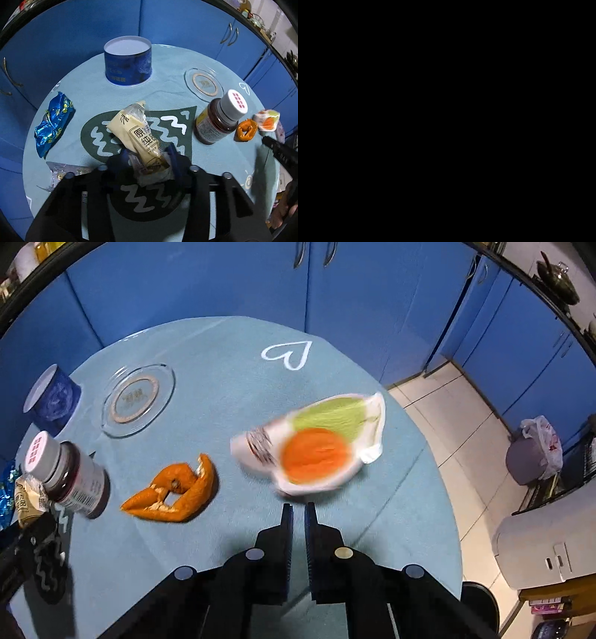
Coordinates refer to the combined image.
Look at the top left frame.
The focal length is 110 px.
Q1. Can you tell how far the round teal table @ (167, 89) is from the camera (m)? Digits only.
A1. 0.170

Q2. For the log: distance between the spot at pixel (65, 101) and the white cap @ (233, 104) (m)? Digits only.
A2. 0.188

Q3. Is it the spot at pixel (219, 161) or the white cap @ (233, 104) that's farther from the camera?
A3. spot at pixel (219, 161)

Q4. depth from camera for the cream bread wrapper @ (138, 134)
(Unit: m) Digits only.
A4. 0.102

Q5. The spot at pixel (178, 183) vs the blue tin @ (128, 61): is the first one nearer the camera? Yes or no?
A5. Yes.

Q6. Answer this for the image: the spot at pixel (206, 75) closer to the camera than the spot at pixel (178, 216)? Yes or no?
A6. No.

